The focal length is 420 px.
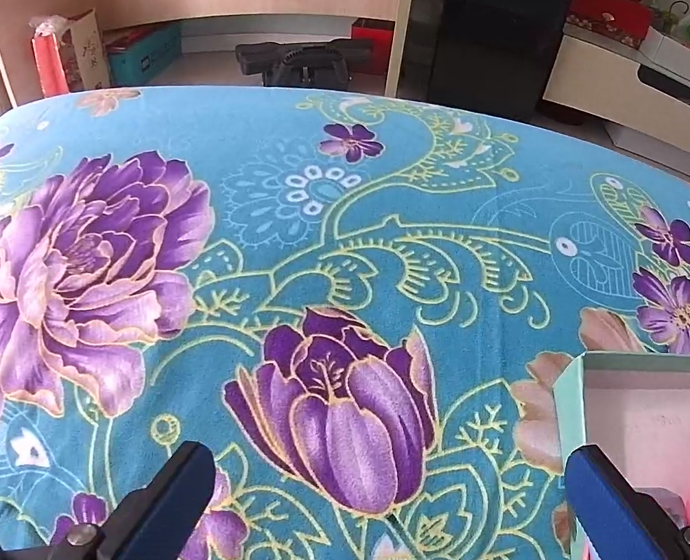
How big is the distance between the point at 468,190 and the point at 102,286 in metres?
0.23

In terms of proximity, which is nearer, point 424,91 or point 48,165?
point 48,165

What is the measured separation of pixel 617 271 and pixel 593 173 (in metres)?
0.10

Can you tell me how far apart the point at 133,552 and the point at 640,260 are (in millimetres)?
301

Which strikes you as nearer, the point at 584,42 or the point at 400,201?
the point at 400,201

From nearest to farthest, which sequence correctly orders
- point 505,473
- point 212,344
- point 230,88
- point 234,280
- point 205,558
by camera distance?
point 205,558 < point 505,473 < point 212,344 < point 234,280 < point 230,88

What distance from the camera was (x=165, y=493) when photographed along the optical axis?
8.1cm

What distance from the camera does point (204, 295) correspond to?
0.20 metres

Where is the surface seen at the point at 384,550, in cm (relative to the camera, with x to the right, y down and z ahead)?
(1.3, 10.0, 13.3)

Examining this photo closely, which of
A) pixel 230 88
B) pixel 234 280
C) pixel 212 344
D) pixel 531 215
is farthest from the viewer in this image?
pixel 230 88

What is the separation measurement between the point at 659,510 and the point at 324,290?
0.562 feet

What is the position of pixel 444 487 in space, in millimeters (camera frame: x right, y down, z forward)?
(39, 83, 150)

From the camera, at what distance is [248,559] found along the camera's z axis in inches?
5.04

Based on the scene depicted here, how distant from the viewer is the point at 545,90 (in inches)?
41.66

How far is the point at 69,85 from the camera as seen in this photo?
1.00 m

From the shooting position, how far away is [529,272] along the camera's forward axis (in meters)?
0.22

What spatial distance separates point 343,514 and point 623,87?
134.0 cm

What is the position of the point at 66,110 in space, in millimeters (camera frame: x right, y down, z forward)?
(-286, -179, 337)

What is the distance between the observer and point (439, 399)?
0.17 m

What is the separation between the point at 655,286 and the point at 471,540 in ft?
0.66

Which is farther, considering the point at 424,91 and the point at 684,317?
the point at 424,91

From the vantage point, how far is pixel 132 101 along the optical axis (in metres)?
0.34

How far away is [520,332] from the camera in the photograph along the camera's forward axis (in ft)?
0.65
